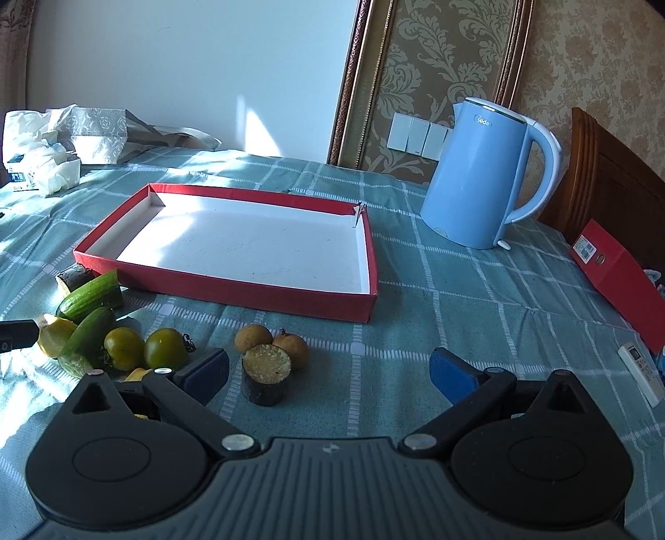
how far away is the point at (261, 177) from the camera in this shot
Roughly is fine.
about 54 cm
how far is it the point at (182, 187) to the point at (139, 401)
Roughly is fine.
about 39 cm
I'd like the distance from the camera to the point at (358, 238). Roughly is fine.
about 39 cm
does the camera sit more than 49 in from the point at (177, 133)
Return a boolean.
false
